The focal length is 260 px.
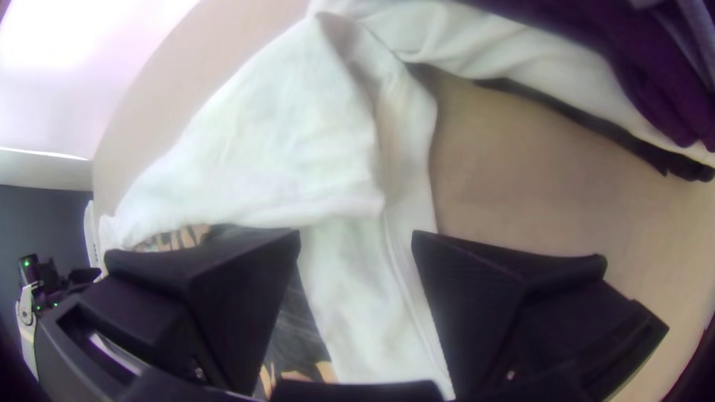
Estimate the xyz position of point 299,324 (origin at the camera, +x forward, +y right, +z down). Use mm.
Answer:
(161, -43, 113)

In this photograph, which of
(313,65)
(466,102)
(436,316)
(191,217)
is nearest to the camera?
(436,316)

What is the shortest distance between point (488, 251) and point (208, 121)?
0.570 ft

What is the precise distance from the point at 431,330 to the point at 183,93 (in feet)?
1.121

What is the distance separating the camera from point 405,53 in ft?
0.401

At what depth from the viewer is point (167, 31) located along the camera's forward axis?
0.305 meters

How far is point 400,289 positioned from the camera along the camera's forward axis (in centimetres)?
14.5

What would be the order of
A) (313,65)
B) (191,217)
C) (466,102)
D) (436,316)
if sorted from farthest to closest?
(191,217)
(466,102)
(313,65)
(436,316)

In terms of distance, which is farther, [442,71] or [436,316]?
[442,71]

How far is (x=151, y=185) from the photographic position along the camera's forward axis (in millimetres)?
209

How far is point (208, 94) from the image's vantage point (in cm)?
22.5

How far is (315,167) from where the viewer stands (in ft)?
0.424

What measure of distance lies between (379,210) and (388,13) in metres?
0.101

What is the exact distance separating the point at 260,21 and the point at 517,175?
0.833 ft

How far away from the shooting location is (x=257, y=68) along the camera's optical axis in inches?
5.23

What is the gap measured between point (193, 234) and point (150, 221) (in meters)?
0.083

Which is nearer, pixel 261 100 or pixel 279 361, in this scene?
pixel 261 100

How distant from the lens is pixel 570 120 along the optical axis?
0.114 m

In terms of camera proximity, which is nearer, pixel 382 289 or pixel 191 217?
pixel 382 289

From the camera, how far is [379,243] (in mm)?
153

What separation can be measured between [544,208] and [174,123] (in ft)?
1.189

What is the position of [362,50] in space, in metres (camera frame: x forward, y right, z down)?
(0.129, 0.002, -0.066)

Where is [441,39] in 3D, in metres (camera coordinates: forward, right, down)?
(0.108, 0.040, -0.064)
